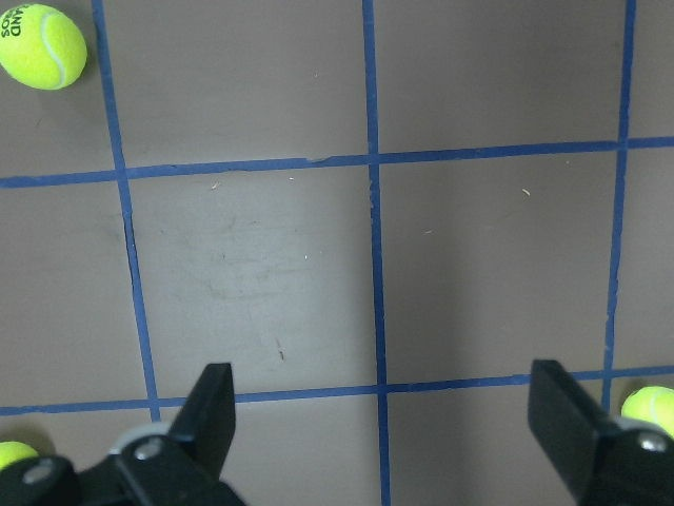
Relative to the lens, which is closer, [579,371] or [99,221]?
[99,221]

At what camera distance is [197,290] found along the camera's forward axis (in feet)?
1.61

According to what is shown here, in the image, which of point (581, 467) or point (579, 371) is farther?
point (579, 371)

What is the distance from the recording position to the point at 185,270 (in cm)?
48.7

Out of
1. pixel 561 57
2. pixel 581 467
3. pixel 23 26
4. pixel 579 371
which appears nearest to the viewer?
pixel 581 467

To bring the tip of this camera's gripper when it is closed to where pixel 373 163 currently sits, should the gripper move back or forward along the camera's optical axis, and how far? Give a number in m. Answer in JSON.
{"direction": "forward", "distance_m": 0.310}

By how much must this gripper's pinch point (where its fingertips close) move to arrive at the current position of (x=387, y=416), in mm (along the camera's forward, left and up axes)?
(369, -33, -139)

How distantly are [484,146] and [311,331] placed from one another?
0.25m

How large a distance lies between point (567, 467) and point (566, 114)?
16.51 inches

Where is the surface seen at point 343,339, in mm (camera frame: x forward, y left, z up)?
(507, 2, -91)

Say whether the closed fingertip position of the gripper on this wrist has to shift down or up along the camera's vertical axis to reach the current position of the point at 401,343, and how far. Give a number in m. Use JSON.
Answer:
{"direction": "down", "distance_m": 0.057}

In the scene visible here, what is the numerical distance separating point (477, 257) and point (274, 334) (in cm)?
22.0

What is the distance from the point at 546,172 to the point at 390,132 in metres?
0.16

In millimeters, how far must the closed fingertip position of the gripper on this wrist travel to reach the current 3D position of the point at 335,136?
338

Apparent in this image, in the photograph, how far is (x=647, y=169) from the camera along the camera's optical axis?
477mm

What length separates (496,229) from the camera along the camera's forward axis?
0.49m

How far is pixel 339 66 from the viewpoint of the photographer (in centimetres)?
45.0

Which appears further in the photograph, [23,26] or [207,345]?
[207,345]

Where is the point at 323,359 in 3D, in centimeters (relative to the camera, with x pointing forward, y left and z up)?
(51.2, 2.3, -11.3)

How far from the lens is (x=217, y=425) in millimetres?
126

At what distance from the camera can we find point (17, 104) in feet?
1.48

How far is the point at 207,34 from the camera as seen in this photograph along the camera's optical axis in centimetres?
44.2

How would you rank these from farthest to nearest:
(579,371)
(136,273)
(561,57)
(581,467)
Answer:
(579,371) → (136,273) → (561,57) → (581,467)

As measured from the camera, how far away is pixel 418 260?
49.1cm

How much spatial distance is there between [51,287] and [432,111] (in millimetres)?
410

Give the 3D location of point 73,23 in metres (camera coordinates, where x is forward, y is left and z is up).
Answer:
(0.414, 0.230, 0.192)

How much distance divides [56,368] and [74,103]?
26.7cm
